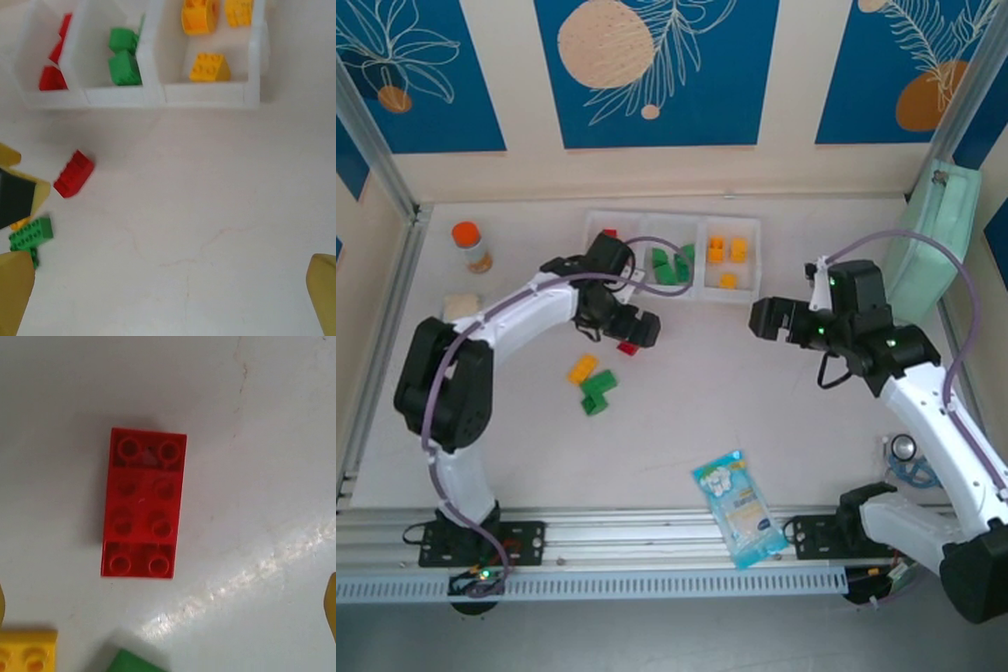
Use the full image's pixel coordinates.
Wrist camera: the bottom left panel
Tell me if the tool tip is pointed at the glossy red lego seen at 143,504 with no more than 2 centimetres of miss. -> yes
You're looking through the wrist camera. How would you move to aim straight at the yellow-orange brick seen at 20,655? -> left: 6.4 centimetres / down: 7.0 centimetres
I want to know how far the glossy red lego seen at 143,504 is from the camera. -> about 14.2 centimetres
